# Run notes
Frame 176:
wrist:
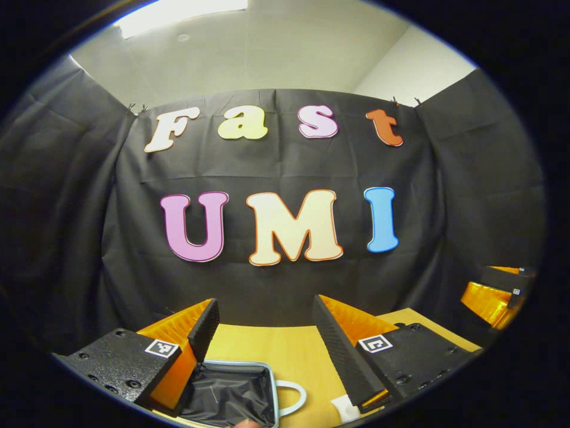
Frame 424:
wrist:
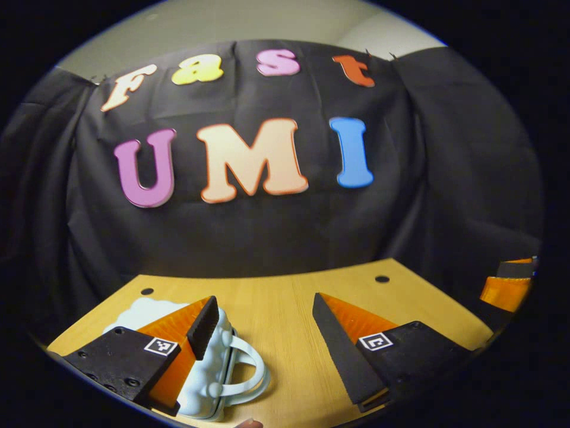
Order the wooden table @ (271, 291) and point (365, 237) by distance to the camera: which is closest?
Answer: Of the wooden table @ (271, 291) and point (365, 237), nearest the camera position is the wooden table @ (271, 291).
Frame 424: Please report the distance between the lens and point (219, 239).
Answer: From where the picture was taken, point (219, 239) is about 60.1 centimetres away.
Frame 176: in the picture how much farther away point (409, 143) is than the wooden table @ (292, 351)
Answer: Point (409, 143) is farther from the camera than the wooden table @ (292, 351) by 32.0 centimetres.
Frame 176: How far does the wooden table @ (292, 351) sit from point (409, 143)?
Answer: Straight-line distance, point (409, 143) to the wooden table @ (292, 351): 117.6 centimetres.
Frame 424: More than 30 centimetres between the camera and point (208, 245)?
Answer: yes
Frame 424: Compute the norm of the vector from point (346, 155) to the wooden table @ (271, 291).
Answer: The distance from point (346, 155) to the wooden table @ (271, 291) is 57.8 centimetres.
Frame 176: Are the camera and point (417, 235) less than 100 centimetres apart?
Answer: yes
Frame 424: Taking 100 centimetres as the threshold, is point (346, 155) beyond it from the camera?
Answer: no
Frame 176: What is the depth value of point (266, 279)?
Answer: Looking through the camera, point (266, 279) is about 65.3 centimetres away.
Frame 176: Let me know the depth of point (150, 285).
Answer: The camera depth at point (150, 285) is 65.5 centimetres.
